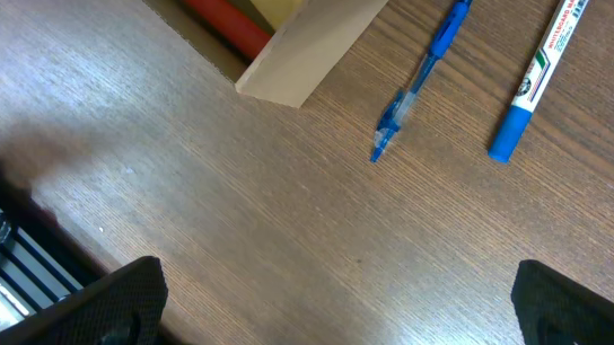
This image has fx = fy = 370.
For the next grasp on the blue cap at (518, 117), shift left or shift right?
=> right
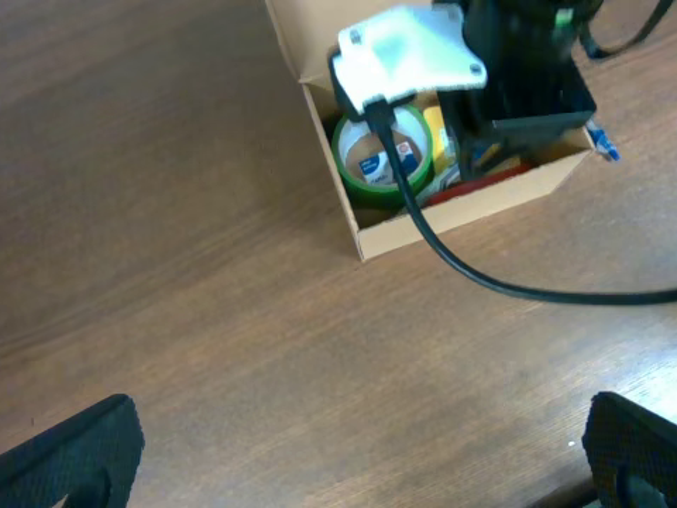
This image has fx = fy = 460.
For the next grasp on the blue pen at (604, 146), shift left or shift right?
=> right
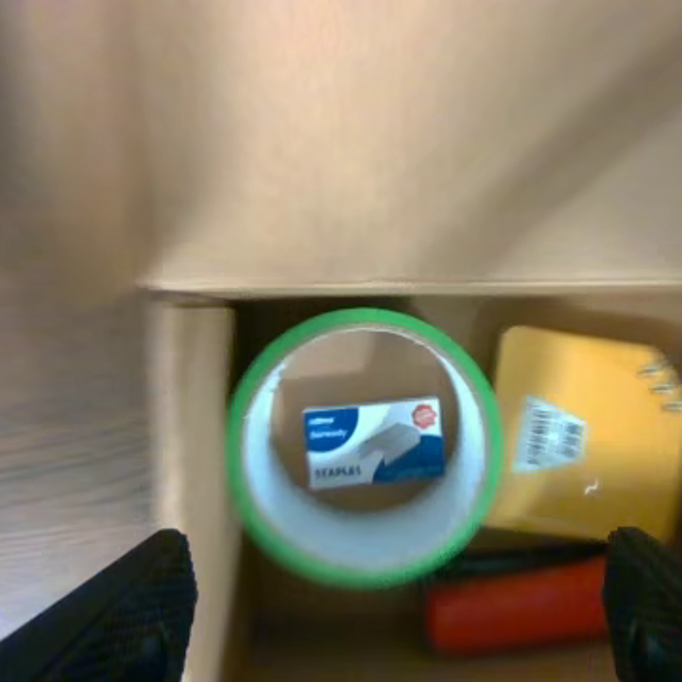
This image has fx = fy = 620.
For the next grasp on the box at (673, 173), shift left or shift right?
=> right
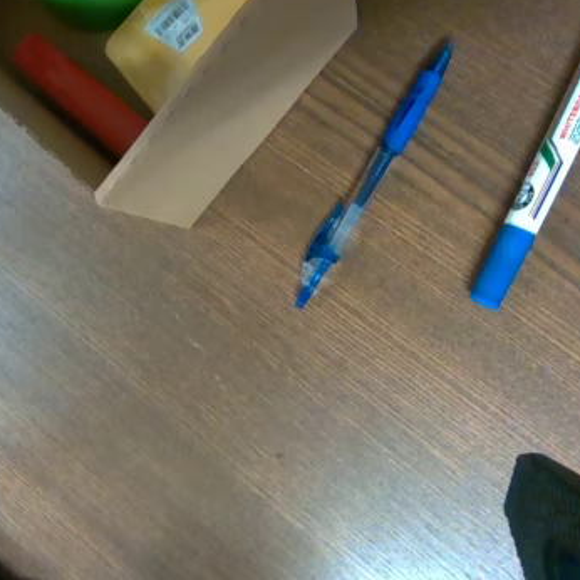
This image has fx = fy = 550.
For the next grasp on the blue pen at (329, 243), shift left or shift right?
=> right
